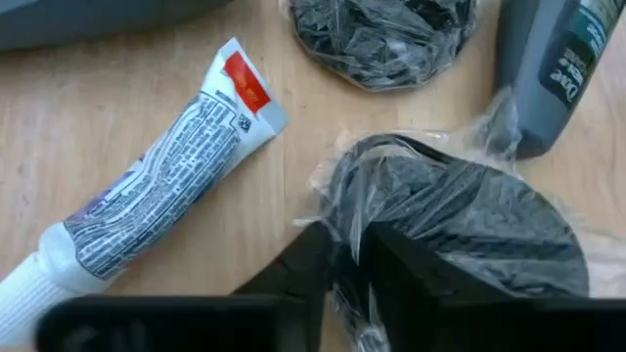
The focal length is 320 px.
Estimate the distance between the camera and the spot at (446, 50). Use a full sentence. Answer: The camera is separated from the spot at (446, 50) by 129 millimeters.
Looking at this photo, what's the depth of the small dark oblong bottle @ (548, 67)? Use a full sentence. Answer: In this image, the depth of the small dark oblong bottle @ (548, 67) is roughly 114 millimeters.
The dark round tin @ (460, 225) vs the blue-and-white tube @ (147, 211): how much deeper into the scene is the first? Use a full sentence. Answer: The dark round tin @ (460, 225) is more remote from the camera than the blue-and-white tube @ (147, 211) by 22 millimeters.
